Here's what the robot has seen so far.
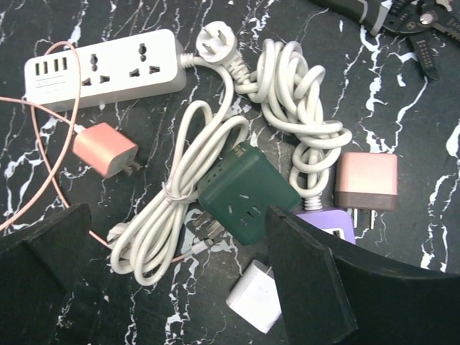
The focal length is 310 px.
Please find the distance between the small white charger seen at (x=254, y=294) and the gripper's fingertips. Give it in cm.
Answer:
14.8 cm.
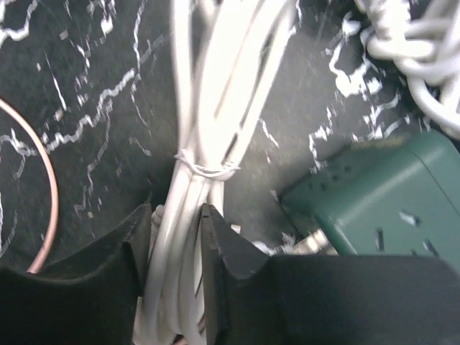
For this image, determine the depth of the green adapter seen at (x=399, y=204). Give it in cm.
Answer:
11.2 cm.
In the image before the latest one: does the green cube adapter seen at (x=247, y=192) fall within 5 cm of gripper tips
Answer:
No.
